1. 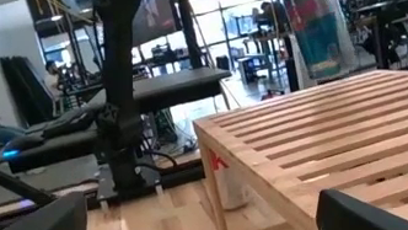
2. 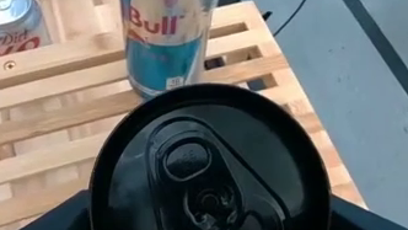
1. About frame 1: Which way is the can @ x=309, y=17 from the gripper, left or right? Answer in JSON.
{"answer": "right"}
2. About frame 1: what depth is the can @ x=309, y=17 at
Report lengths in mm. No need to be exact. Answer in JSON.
{"answer_mm": 419}
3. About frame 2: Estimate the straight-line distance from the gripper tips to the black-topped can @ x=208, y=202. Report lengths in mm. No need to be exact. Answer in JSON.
{"answer_mm": 13}
